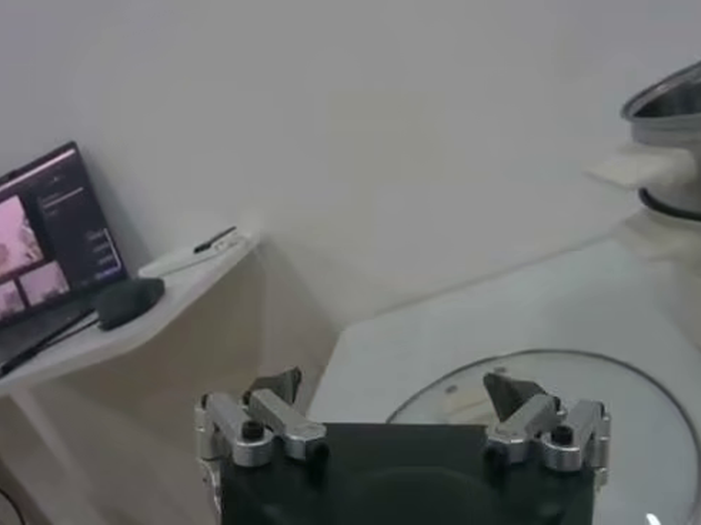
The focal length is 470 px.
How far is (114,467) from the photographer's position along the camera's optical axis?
105.7cm

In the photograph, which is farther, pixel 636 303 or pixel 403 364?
pixel 403 364

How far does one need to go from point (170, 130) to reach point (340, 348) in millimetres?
440

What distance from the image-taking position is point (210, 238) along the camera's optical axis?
81.3 centimetres

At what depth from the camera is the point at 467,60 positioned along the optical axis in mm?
639

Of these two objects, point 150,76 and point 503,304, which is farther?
point 150,76

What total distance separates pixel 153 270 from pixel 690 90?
28.83 inches

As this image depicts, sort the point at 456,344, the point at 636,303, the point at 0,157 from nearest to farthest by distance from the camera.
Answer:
the point at 636,303 → the point at 456,344 → the point at 0,157

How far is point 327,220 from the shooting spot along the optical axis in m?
0.76

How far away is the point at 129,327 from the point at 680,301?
1.806 ft

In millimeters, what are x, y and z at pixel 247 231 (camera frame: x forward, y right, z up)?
(785, -168, 51)

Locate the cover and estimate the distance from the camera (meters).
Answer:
[653, 442], 0.346 meters

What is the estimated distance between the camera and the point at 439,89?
2.162 feet

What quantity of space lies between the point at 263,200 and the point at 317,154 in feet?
0.39

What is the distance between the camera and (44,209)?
83.6 cm

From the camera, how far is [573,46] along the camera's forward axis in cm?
60.6

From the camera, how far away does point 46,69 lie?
77.3 centimetres

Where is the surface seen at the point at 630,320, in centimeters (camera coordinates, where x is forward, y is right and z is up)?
(48.8, 30.2, -6.2)
